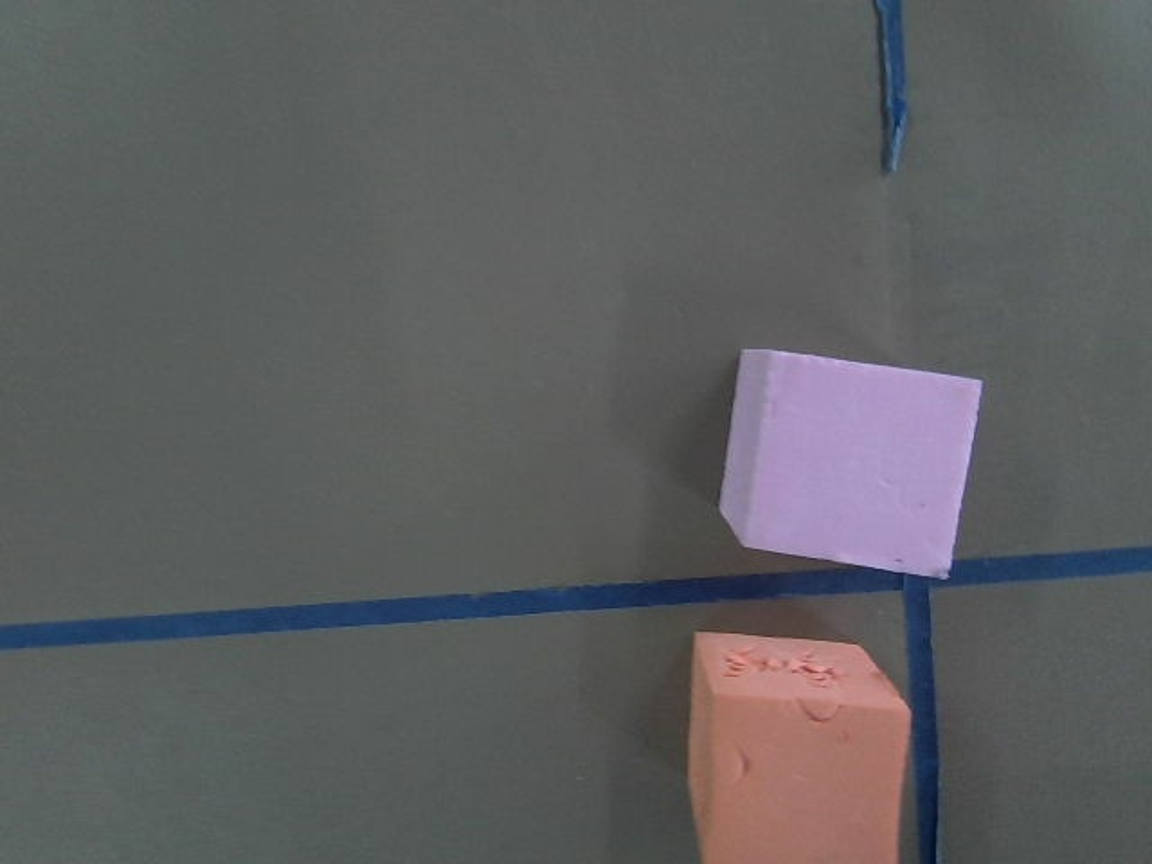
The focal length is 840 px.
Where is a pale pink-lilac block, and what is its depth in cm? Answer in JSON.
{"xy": [846, 468], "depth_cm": 25.1}
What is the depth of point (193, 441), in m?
0.318
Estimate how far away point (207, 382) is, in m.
0.315
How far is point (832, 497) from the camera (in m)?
0.252
